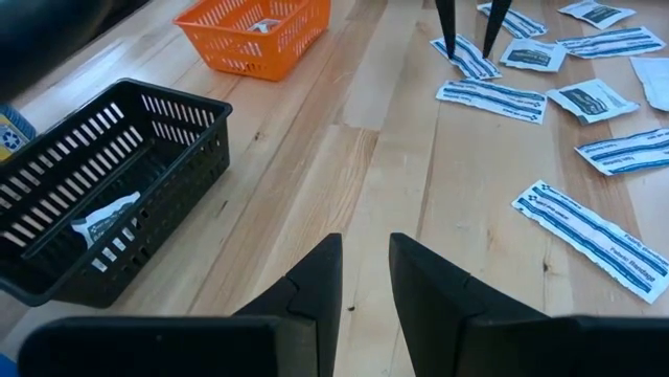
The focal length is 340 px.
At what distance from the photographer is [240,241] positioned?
231 mm

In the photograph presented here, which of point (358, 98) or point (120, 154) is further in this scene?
point (358, 98)

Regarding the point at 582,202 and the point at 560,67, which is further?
the point at 560,67

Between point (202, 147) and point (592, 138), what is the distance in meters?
0.296

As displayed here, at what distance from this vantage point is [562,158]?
25.6 cm

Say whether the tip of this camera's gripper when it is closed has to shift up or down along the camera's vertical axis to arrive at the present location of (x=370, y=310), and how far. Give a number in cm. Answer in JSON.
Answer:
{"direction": "down", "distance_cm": 4.9}

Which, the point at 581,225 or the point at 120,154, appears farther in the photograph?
the point at 120,154

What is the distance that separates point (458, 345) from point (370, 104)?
0.910 ft

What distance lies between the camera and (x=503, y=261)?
20.7 centimetres

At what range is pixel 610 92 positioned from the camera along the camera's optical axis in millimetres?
297

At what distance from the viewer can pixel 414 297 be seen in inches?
3.21

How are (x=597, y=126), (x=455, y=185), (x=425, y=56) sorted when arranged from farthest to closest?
(x=425, y=56)
(x=597, y=126)
(x=455, y=185)

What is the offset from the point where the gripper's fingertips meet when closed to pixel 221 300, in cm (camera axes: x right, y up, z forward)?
(-8.0, -4.7, 9.5)

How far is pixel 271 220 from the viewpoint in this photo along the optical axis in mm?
240

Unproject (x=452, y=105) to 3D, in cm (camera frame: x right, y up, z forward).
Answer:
(10.5, 7.8, 30.6)

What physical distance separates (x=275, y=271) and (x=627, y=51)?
403mm

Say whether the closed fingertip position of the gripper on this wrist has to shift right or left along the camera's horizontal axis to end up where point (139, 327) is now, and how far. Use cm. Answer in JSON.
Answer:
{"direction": "left", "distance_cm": 3.1}

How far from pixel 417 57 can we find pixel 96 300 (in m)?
0.349

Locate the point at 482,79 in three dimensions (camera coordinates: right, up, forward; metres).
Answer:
(0.141, 0.109, 0.326)

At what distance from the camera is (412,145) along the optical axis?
27.8 cm

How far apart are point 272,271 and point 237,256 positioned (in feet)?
0.090

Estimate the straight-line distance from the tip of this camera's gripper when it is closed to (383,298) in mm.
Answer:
100

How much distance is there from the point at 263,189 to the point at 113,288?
115 mm

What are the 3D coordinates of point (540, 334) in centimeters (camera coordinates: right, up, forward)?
(2.4, -1.7, 4.0)

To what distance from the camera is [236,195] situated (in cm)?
25.8

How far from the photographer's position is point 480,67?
33.7 centimetres

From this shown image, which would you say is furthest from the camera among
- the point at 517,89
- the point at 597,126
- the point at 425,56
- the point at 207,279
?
the point at 425,56
